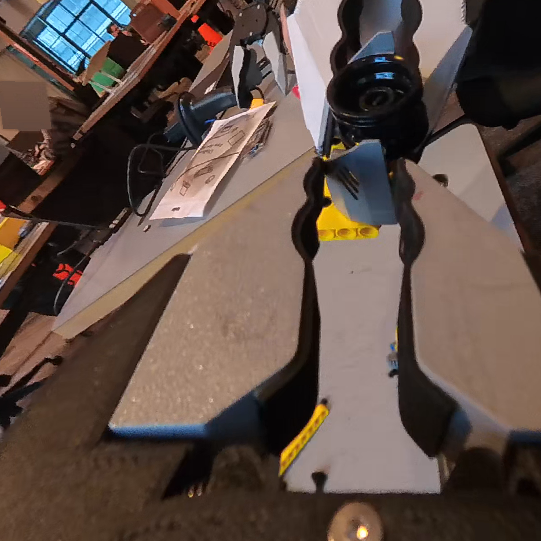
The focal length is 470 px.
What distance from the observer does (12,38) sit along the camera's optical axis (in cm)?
498.1

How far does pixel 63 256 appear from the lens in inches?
88.93

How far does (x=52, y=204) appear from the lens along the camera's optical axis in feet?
11.12

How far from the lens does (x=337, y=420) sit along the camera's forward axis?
0.39 metres

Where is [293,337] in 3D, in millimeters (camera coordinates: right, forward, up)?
(5, 80, -10)

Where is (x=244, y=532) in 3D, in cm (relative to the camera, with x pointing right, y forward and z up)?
(-0.2, 5.6, -2.7)

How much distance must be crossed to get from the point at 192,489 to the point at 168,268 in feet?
0.14

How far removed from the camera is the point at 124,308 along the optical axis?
9.1cm

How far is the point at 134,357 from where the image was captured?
0.08m

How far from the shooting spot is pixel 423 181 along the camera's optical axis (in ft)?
0.36

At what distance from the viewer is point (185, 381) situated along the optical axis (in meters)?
0.08

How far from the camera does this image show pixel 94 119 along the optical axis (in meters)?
3.18

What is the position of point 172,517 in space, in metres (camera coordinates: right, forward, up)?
(-0.010, 0.058, -0.026)
